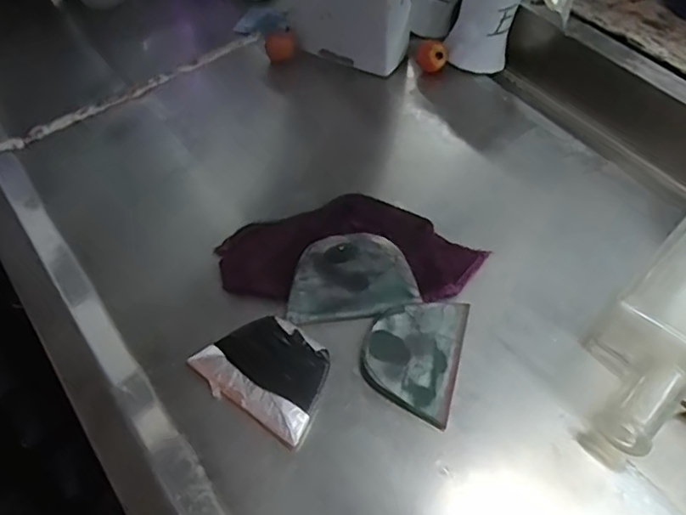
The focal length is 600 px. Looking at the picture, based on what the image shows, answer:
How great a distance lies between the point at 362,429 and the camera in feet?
1.149

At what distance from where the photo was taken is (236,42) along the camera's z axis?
0.582m

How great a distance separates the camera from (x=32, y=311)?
0.587 meters

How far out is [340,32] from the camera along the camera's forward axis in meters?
0.540

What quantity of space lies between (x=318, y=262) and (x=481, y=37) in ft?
0.894

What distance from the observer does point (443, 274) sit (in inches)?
16.02

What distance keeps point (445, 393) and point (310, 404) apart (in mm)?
81

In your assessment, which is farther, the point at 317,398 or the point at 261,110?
the point at 261,110

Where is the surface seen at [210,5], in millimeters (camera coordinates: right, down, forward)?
(-146, -276, 658)

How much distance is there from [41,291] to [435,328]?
39.1cm

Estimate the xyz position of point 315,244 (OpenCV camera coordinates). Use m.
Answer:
(-0.018, -0.009, 0.397)

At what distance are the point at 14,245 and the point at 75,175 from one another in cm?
8.4

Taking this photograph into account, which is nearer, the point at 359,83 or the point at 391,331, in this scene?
the point at 391,331

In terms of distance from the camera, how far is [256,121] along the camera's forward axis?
1.830 ft

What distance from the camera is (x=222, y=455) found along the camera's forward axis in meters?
0.349

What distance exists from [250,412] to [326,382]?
0.049 m

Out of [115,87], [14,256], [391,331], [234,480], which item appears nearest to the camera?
[234,480]

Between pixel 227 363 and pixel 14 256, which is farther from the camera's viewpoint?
pixel 14 256

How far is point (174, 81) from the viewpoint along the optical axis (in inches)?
22.03

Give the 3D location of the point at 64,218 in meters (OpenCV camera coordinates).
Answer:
(-0.251, -0.035, 0.540)

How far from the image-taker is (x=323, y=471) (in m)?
0.340

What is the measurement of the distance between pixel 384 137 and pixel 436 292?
0.765ft

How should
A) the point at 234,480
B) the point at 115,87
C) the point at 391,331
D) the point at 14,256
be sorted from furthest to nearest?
the point at 115,87
the point at 14,256
the point at 391,331
the point at 234,480
